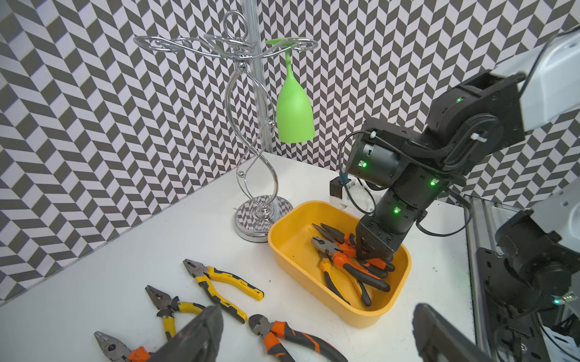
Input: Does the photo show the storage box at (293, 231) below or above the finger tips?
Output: Above.
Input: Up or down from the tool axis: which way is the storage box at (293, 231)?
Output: Down.
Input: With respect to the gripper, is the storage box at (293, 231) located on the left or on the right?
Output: Left.
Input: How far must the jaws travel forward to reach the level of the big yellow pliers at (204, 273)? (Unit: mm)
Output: Around 206 millimeters.
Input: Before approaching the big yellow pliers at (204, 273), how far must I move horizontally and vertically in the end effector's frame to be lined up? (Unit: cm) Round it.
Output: Left: 19 centimeters and down: 20 centimeters.
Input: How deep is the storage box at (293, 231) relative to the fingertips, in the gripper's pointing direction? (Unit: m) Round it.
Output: Around 0.31 meters.
